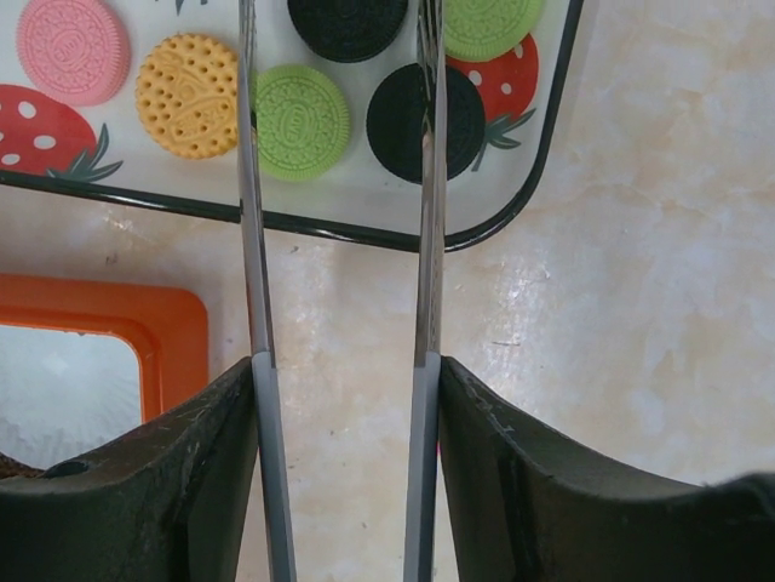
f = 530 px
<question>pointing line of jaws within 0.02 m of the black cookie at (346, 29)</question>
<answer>no</answer>
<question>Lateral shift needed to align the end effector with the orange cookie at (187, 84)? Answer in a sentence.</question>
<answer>The lateral move that lines the hand up with the orange cookie at (187, 84) is 0.067 m to the left.</answer>
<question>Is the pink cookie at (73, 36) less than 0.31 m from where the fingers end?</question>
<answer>yes</answer>
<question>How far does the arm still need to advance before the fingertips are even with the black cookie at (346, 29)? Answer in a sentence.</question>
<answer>The forward distance from the fingertips along the gripper's axis to the black cookie at (346, 29) is 0.126 m.</answer>
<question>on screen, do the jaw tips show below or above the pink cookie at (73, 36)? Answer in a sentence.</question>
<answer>In the photo, the jaw tips are below the pink cookie at (73, 36).</answer>
